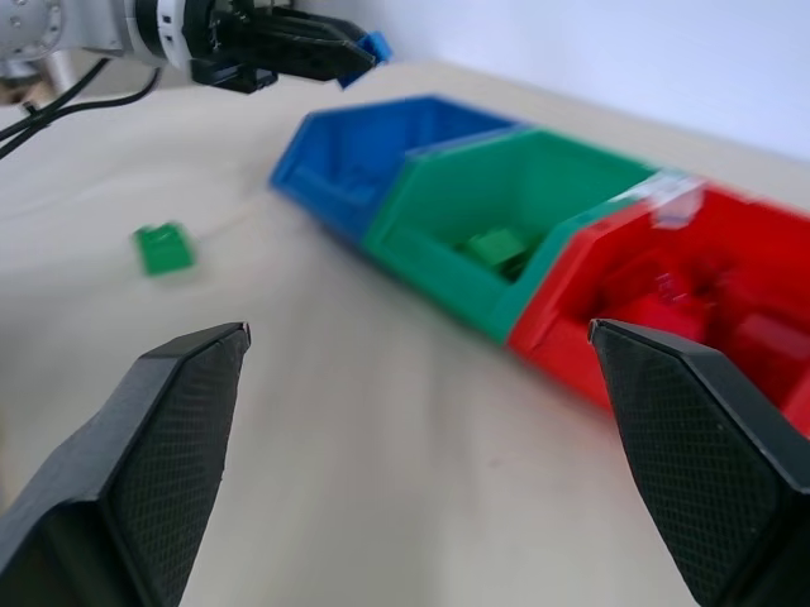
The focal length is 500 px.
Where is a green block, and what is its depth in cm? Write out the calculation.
Position in the image: (165, 245)
Endpoints: (141, 255), (189, 240)
Size in the image = √((189 − 141)² + (255 − 240)²) = 50 px
True size ≈ 3.1 cm
Distance = focal length × true size ÷ size in the image = 500 × 3.1 ÷ 50 = 31.0 cm
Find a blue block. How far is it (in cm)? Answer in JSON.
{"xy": [342, 163], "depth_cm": 40.7}
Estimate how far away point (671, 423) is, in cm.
7.4
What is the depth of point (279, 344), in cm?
27.3
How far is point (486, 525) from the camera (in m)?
0.192
